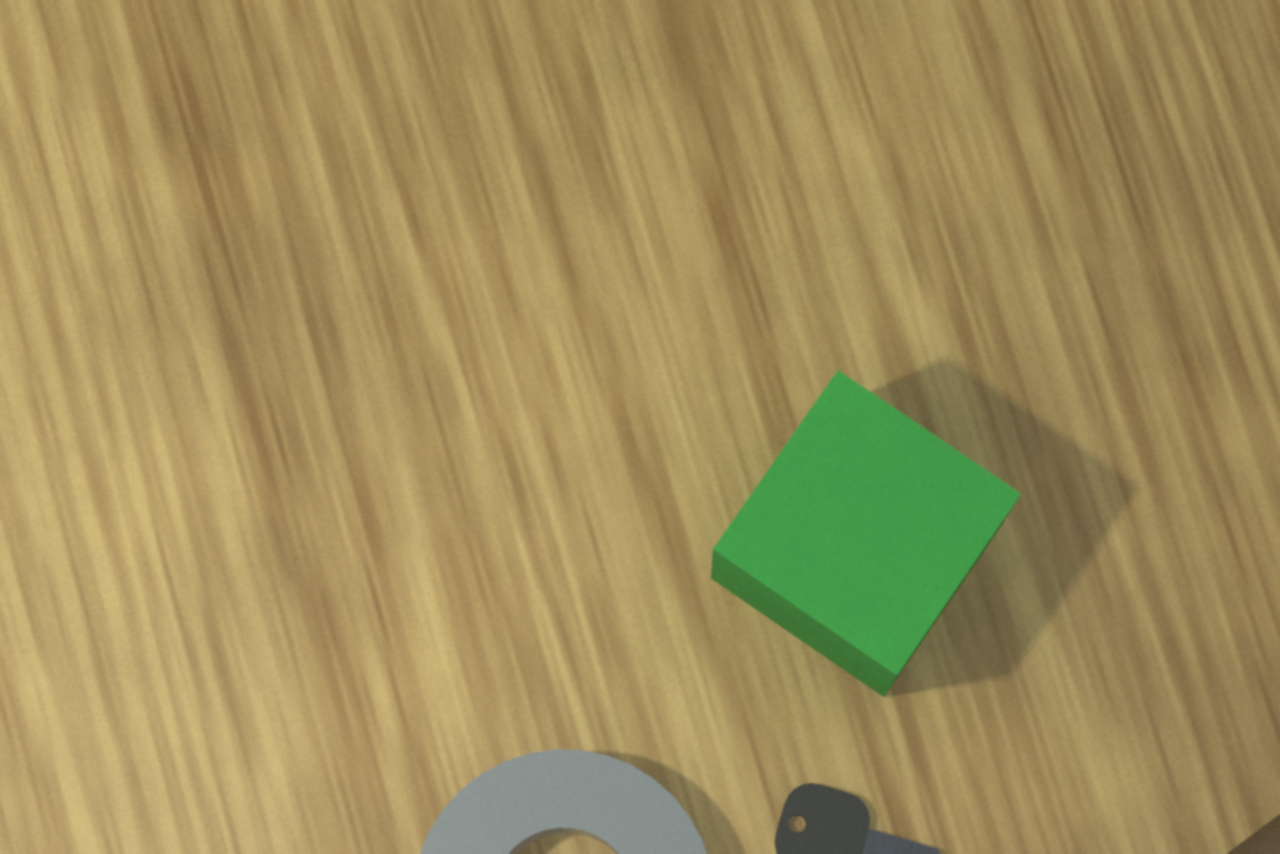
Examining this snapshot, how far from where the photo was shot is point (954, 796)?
2.616 ft

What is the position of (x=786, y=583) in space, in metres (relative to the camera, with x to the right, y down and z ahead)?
(0.031, 0.034, 0.758)

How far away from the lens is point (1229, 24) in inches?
32.61

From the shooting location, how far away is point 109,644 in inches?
31.71

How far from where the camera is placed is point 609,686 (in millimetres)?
802

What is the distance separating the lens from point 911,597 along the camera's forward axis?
757 mm

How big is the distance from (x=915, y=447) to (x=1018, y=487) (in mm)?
55

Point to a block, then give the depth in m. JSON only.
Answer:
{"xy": [861, 533], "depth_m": 0.760}

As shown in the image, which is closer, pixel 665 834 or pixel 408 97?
pixel 665 834

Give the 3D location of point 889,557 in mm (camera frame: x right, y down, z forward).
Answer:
(54, 28, 759)

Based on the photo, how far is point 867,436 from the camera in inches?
30.05

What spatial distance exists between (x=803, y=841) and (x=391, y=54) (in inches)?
8.17

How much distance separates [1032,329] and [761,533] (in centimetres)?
9.7

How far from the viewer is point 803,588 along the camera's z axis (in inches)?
29.83

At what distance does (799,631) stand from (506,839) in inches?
3.17

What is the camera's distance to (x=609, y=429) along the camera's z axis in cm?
81.3

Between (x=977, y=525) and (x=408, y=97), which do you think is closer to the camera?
(x=977, y=525)
